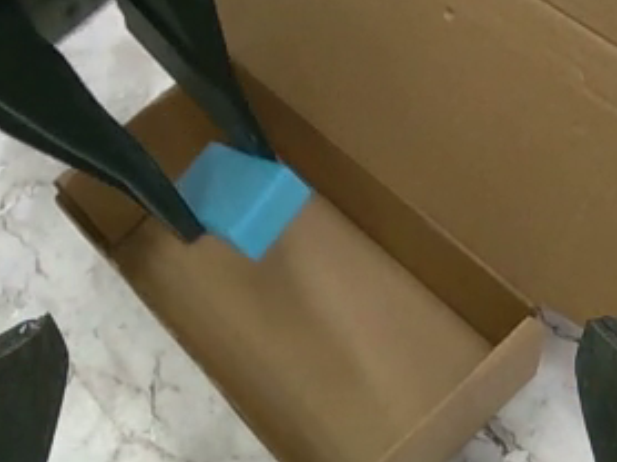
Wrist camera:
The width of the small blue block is thirty millimetres.
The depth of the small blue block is two hundred eighty-one millimetres.
